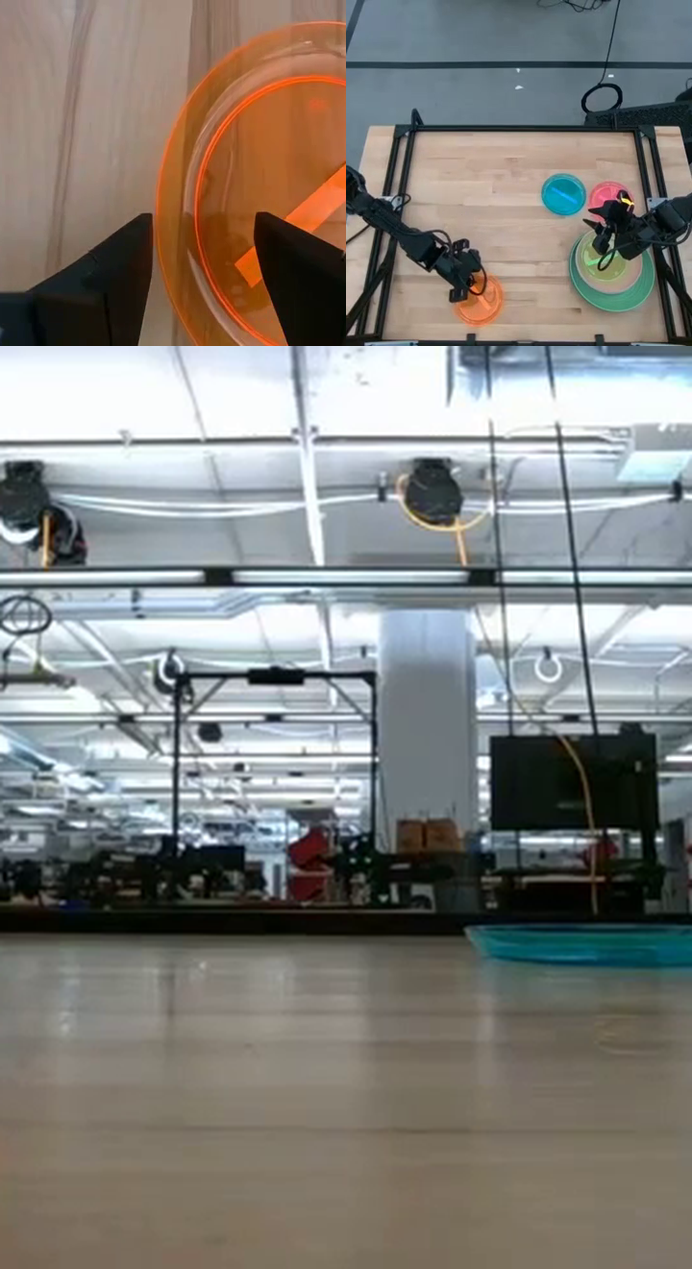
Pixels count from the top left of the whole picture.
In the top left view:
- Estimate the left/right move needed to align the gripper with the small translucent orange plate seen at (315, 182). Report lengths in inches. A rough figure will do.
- Right 2 inches
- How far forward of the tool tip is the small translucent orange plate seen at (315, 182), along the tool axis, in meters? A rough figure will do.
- 0.02 meters
